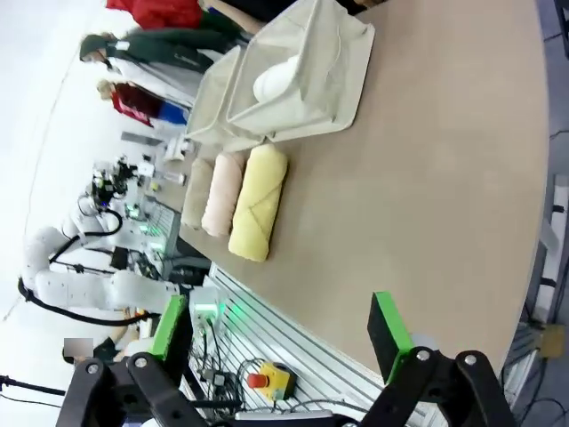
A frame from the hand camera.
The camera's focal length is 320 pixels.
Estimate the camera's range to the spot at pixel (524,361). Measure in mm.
The spot at pixel (524,361) sits 750 mm from the camera.
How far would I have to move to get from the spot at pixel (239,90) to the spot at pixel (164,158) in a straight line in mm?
Going straight from the spot at pixel (239,90) to the spot at pixel (164,158) covers 1899 mm.
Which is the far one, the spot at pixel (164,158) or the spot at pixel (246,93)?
From the camera's viewpoint, the farther of the spot at pixel (164,158) and the spot at pixel (246,93) is the spot at pixel (164,158).
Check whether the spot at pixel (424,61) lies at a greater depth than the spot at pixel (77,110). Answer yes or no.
No
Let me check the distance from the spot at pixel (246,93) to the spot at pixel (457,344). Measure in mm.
The segment joining the spot at pixel (246,93) and the spot at pixel (457,344) has a length of 628 mm.
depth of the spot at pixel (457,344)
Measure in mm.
Looking through the camera, the spot at pixel (457,344) is about 290 mm away.
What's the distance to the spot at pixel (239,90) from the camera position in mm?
The range from the camera to the spot at pixel (239,90) is 672 mm.
